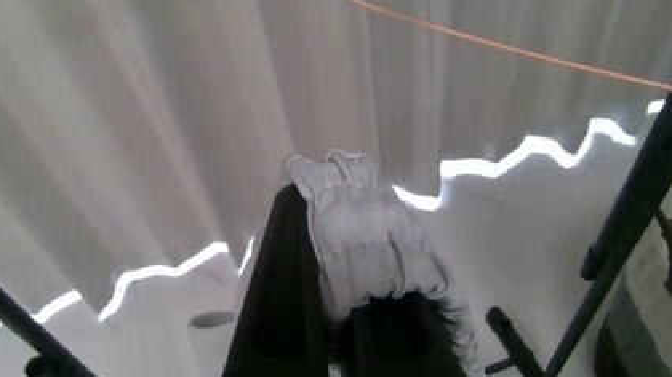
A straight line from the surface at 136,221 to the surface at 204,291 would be 0.27 m long.
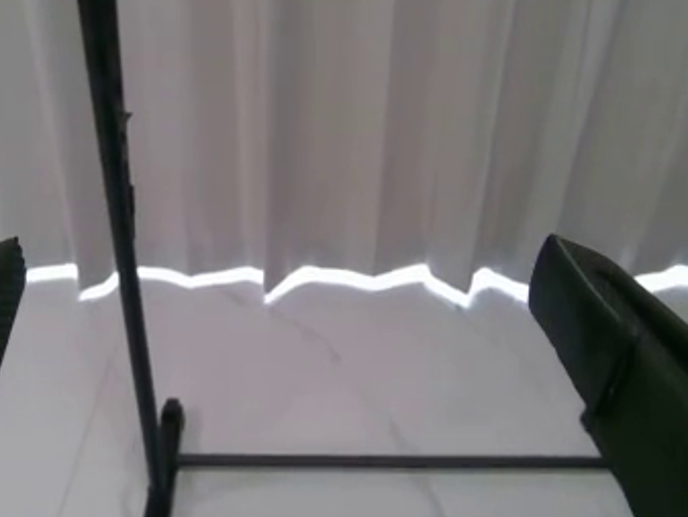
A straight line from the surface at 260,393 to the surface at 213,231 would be 0.42 m long.
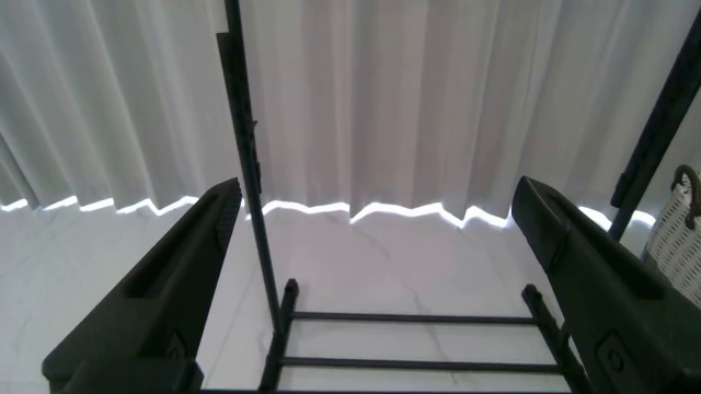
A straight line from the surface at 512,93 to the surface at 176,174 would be 1.30 m long.
